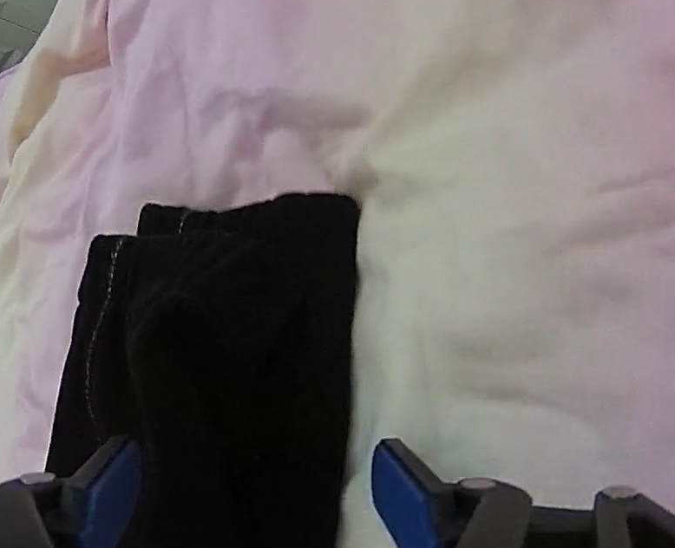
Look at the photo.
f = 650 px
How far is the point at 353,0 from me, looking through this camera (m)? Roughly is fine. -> about 0.23 meters
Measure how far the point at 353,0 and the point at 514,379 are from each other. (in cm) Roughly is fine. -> about 15 centimeters
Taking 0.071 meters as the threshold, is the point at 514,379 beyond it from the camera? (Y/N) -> Y
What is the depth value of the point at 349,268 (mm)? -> about 195 millimeters
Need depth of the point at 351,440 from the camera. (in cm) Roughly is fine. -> about 16 centimeters
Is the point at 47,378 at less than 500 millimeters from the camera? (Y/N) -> Y
